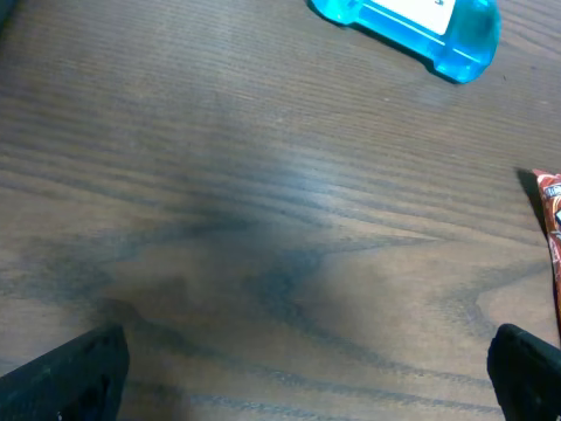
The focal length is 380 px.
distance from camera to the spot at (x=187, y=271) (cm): 18.0
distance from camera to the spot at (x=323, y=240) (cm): 20.2
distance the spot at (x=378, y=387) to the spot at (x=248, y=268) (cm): 8.6
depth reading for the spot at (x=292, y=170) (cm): 21.3
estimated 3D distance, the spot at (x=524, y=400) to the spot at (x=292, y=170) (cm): 15.6
